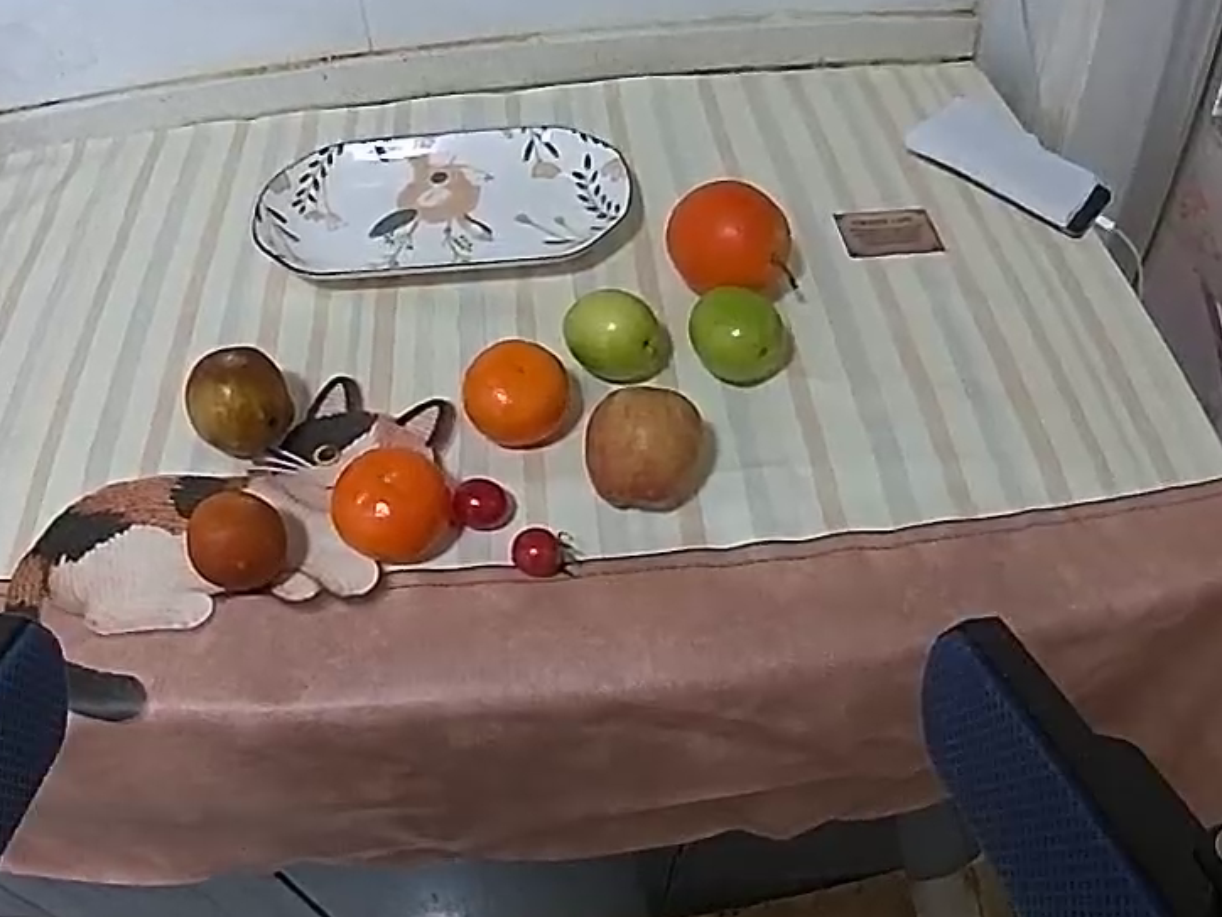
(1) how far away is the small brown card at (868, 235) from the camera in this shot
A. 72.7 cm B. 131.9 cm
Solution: A
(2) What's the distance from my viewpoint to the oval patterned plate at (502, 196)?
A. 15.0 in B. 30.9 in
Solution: B
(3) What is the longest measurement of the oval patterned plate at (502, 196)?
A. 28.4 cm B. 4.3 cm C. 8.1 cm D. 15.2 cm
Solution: A
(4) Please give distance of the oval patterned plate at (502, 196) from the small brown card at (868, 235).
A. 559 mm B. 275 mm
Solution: B
